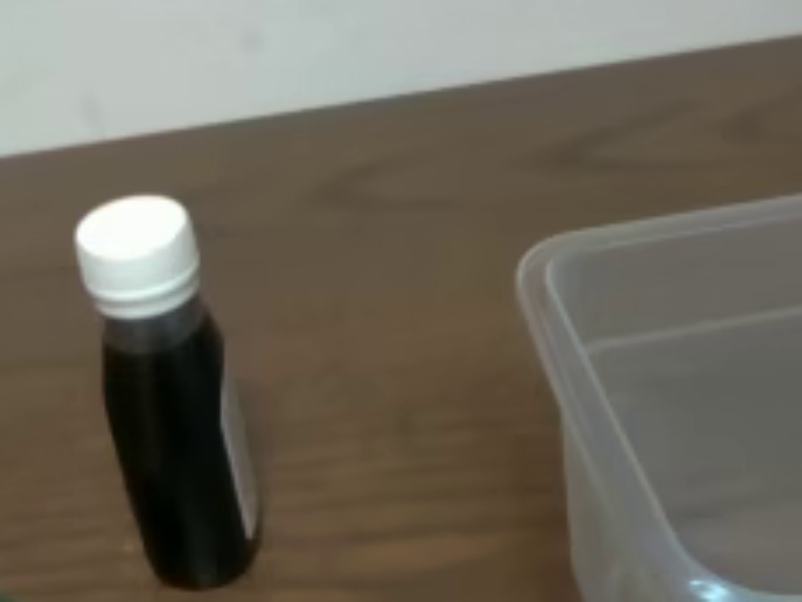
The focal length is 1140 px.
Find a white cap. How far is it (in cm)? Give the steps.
Pixel: (131, 236)
Opposite edges: (124, 202), (152, 314)
Apparent size = √((152 − 124)² + (314 − 202)²) = 115 px
True size ≈ 3.1 cm
Depth = focal length × true size / apparent size = 1140 × 3.1 / 115 = 30.7 cm
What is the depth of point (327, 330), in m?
0.451
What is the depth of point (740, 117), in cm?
57.9
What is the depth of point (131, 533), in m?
0.366
